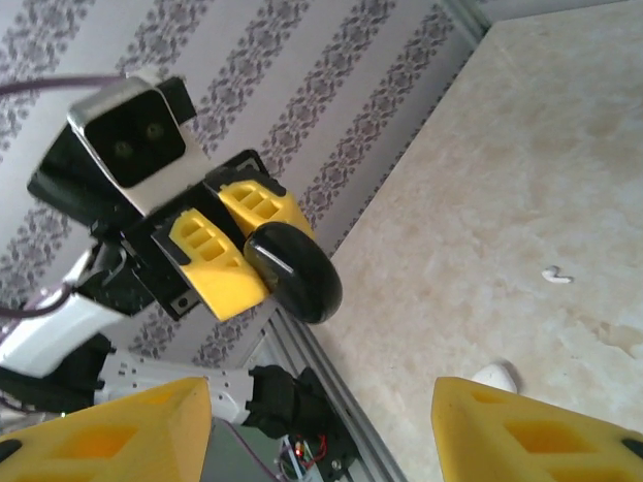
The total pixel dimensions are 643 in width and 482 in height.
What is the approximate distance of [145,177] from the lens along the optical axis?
0.694 ft

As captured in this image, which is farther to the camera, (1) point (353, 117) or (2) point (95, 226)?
(1) point (353, 117)

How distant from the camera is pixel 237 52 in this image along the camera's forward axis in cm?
71.1

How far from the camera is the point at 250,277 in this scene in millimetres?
174

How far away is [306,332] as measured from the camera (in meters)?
0.797

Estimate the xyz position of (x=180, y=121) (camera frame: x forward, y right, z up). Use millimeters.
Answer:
(219, -77, 65)

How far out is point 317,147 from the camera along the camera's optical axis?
82.8 cm

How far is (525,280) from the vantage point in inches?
19.66

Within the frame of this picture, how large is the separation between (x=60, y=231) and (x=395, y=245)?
58.8cm

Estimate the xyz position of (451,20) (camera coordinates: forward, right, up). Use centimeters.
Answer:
(83.8, 26.9, 45.7)

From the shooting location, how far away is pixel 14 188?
0.653 metres

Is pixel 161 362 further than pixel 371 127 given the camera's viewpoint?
No

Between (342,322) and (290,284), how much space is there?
0.586m

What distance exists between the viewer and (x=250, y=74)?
0.731 m

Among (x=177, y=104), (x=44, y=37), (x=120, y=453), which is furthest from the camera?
(x=44, y=37)

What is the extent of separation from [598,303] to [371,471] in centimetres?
35.0

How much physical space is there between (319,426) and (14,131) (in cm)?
65.9

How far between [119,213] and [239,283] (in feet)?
0.470

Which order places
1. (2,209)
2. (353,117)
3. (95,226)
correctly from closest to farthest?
(95,226) → (2,209) → (353,117)

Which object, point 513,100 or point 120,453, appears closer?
point 120,453

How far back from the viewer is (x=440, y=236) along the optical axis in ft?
2.113

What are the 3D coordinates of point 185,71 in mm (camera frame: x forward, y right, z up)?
(689, -232, 289)

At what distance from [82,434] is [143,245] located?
162 mm
